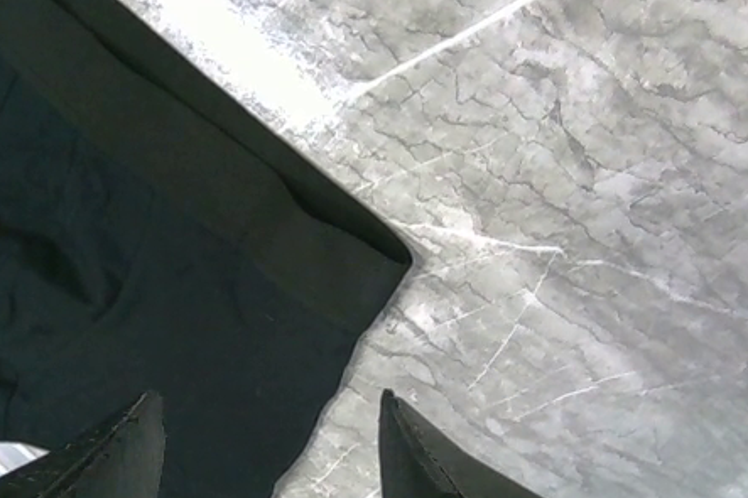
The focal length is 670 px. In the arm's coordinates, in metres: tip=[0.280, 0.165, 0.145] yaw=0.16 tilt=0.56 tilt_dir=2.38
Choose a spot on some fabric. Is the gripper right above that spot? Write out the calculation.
Fabric: pixel (51, 205)
Where the gripper would land: (400, 239)
Gap right in the picture ≈ -0.162 m
Gap up in the picture ≈ 0.001 m
Picture right, in the arm's axes = (cos(yaw), sin(yaw)) = (cos(0.16), sin(0.16)) = (0.987, 0.159)
Picture up, in the arm's axes = (-sin(yaw), cos(yaw)) = (-0.159, 0.987)
Move = gap right × picture right + gap up × picture up = -0.162 × (0.987, 0.159) + 0.001 × (-0.159, 0.987) = (-0.160, -0.025) m
Target = tip + move = (0.280, 0.165) + (-0.160, -0.025) = (0.120, 0.140) m
Distance to move = √((-0.160)² + (-0.025)²) = 0.162 m
Lined up (within 0.02 m)? 0.162 ≥ 0.02, so no
